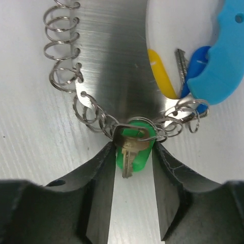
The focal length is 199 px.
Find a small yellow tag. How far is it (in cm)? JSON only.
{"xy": [161, 76], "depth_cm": 14.1}
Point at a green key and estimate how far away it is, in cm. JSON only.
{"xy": [142, 158], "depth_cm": 14.0}
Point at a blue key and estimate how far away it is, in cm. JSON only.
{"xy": [198, 58], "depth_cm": 13.8}
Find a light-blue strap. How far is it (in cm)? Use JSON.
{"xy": [228, 56], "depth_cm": 13.3}
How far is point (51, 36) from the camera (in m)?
0.136
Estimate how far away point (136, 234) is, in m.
0.166
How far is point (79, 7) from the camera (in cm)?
13.3
